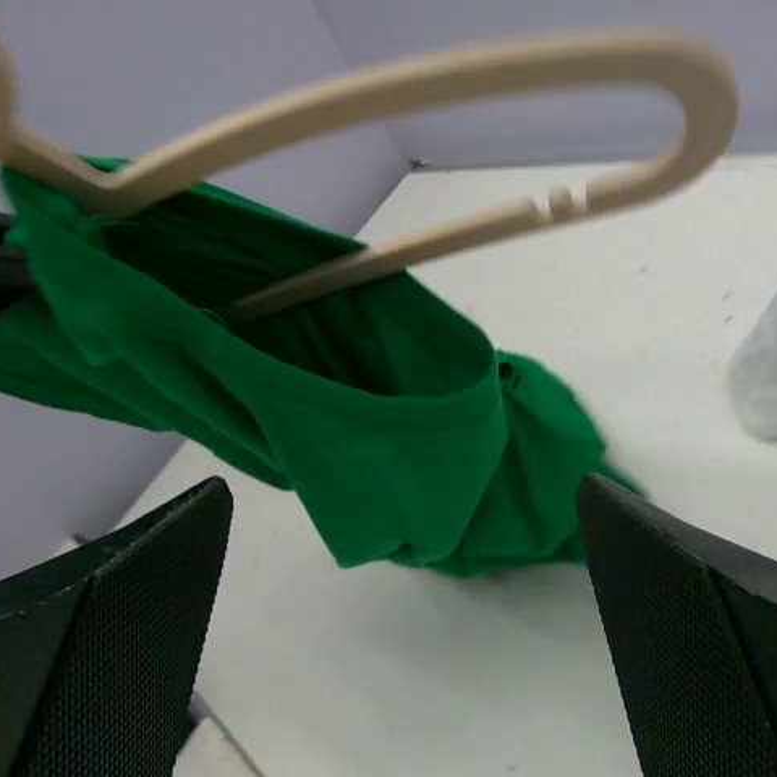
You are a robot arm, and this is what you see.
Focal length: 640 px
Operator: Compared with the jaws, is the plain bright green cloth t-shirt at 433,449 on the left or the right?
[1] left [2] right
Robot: 2
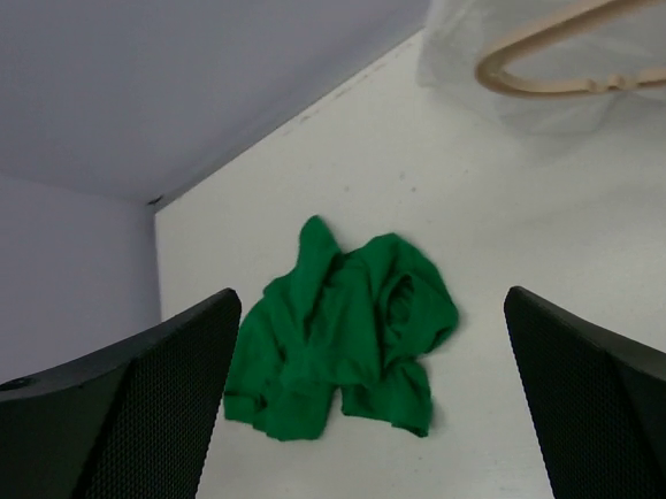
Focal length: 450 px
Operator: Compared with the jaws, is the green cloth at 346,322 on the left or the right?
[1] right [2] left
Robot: 2
